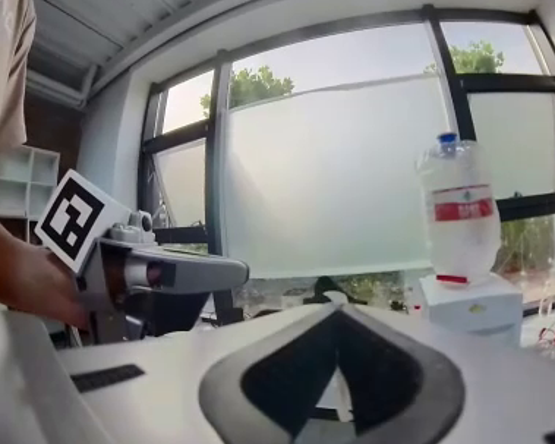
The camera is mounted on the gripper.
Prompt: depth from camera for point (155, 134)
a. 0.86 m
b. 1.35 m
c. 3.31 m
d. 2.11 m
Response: d

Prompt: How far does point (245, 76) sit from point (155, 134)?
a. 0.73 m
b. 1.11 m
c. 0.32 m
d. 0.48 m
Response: b

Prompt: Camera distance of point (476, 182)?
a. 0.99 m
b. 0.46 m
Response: b

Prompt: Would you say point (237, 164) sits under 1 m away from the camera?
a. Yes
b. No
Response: b

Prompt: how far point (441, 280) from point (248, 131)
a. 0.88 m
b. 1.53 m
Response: b

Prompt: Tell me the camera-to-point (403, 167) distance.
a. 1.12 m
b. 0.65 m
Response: a

